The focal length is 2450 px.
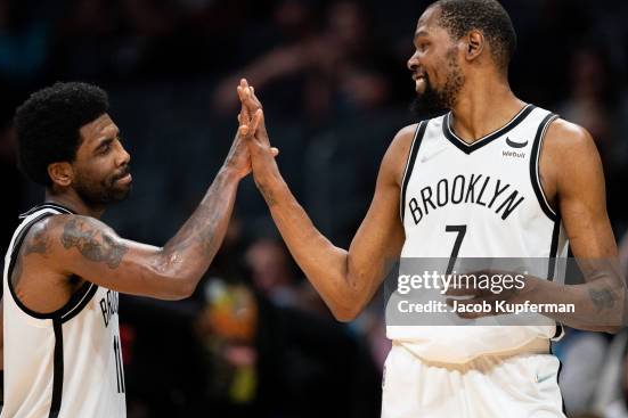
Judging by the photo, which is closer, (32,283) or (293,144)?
(32,283)

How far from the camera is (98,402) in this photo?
30.3ft

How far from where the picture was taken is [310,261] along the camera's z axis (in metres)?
9.90

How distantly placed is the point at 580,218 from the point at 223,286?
734cm

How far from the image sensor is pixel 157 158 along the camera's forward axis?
20.9 metres

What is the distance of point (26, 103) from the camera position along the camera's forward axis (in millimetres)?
9715

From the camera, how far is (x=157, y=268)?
30.6 ft

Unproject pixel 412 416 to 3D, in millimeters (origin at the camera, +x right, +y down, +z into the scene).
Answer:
(359, 761, 8990)

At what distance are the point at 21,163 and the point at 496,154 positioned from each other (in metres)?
1.98

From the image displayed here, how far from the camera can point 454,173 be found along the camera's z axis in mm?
9303

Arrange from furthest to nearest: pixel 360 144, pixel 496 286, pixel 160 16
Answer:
pixel 160 16
pixel 360 144
pixel 496 286

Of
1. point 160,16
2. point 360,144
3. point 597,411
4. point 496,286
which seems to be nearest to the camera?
point 496,286

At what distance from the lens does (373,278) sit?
390 inches

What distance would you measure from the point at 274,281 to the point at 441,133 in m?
8.47

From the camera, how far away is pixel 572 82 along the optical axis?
1759 centimetres

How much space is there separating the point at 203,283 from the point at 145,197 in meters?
4.53

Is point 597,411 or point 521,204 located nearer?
point 521,204

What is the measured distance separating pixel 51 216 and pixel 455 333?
167cm

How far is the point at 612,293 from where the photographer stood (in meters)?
8.90

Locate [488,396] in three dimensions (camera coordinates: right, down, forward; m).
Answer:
(0.63, 0.68, 8.83)

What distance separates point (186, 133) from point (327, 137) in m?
2.18

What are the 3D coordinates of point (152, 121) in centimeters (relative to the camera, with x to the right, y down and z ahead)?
(-141, -76, 2137)
